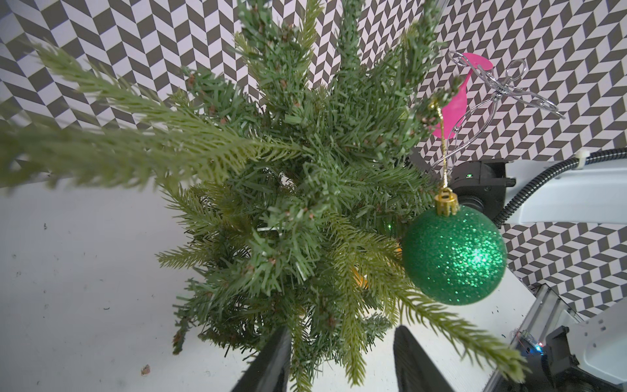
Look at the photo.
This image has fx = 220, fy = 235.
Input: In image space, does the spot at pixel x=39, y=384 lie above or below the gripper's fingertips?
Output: below
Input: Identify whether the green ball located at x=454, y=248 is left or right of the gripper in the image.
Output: right
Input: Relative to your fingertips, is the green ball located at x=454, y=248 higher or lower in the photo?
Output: higher
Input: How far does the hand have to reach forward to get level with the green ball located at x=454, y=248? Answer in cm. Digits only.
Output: 3.7
